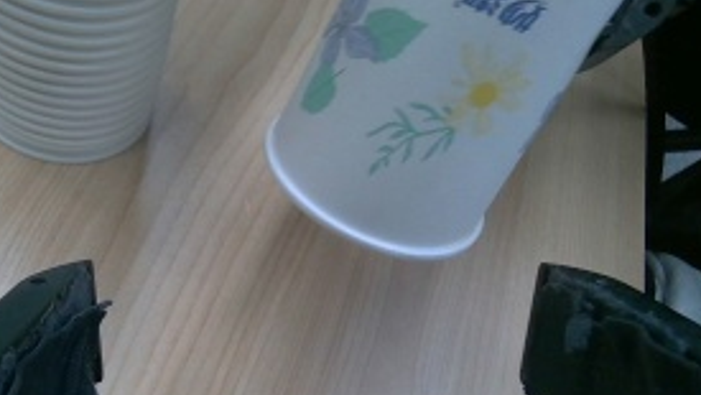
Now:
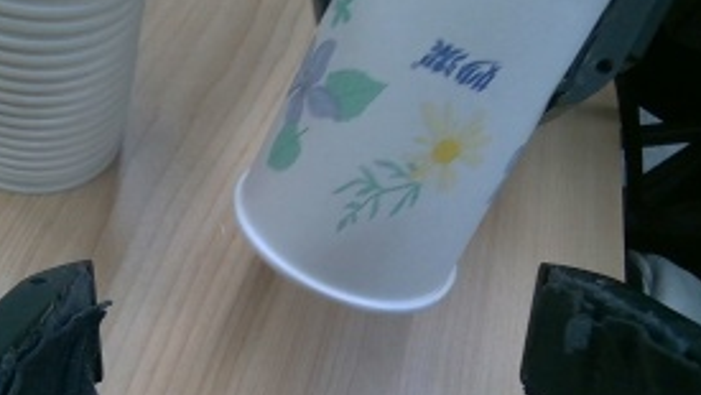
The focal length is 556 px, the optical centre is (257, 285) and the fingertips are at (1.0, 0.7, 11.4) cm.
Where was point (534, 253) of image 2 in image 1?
[553, 246]
